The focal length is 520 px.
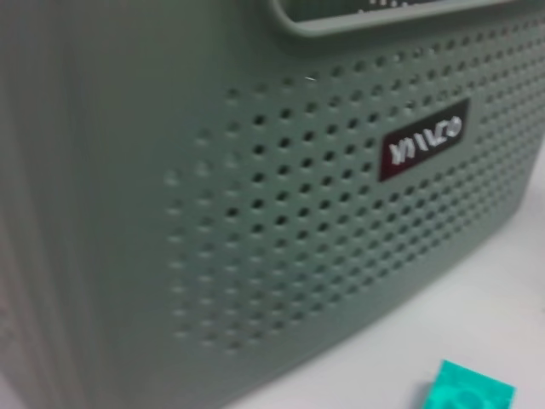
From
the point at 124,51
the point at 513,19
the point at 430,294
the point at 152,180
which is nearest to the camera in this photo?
the point at 124,51

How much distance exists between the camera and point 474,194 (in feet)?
0.91

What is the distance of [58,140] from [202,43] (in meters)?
0.04

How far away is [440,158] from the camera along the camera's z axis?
0.23m

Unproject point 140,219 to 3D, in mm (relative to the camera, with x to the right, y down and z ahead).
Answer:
(-37, 3, 152)

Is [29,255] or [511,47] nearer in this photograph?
[29,255]

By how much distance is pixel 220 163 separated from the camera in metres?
0.16

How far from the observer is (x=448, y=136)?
0.760 ft

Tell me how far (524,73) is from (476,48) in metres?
0.06

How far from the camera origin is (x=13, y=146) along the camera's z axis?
0.13 metres

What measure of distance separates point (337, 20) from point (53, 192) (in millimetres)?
97

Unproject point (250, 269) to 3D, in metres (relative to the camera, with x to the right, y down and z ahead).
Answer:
(-0.006, 0.022, 0.189)

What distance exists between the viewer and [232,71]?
0.485 ft

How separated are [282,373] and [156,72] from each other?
0.16 m

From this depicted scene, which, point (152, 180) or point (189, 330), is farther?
point (189, 330)

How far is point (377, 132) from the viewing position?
0.20 m

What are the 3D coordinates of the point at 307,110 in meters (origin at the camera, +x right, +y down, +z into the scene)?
(0.013, -0.032, 0.172)

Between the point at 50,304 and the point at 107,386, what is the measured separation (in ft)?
0.13

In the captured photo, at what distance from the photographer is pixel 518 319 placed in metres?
0.28

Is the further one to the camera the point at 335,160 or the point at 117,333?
the point at 335,160

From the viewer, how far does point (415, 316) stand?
0.28m

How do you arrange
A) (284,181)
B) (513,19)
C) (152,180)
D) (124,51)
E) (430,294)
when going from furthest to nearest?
(430,294) > (513,19) > (284,181) > (152,180) > (124,51)

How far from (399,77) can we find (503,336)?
0.15 meters
